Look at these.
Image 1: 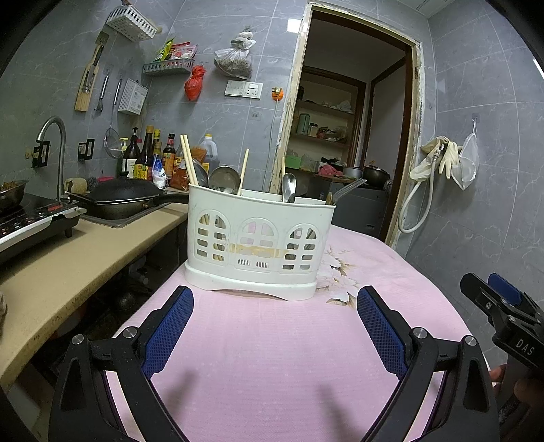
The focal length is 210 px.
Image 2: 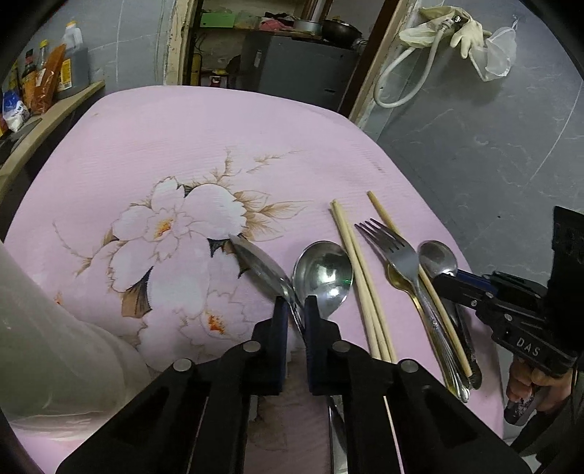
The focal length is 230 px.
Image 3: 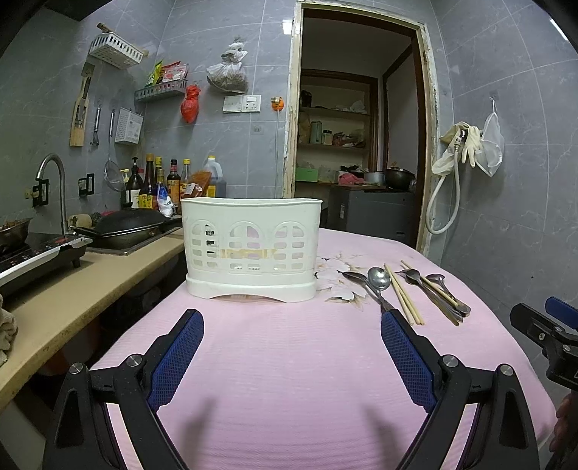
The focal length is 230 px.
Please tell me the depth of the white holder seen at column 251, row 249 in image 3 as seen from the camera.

The camera is separated from the white holder seen at column 251, row 249 in image 3 by 276 millimeters.

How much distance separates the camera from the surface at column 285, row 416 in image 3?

The surface at column 285, row 416 in image 3 appears at a camera distance of 123 millimeters.

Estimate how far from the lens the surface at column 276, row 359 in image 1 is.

The surface at column 276, row 359 in image 1 sits 160 millimeters from the camera.

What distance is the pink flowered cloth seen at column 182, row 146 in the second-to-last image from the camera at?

The depth of the pink flowered cloth seen at column 182, row 146 in the second-to-last image is 182 millimeters.

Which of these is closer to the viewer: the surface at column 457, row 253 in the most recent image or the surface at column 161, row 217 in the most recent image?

Looking at the surface at column 457, row 253 in the most recent image and the surface at column 161, row 217 in the most recent image, what sits nearer the lens is the surface at column 161, row 217 in the most recent image.

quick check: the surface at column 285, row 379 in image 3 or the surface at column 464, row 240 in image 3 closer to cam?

From the camera's viewpoint, the closer of the surface at column 285, row 379 in image 3 and the surface at column 464, row 240 in image 3 is the surface at column 285, row 379 in image 3.

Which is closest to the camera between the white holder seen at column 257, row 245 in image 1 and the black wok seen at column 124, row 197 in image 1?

When the white holder seen at column 257, row 245 in image 1 and the black wok seen at column 124, row 197 in image 1 are compared by distance to the camera, the closer is the white holder.

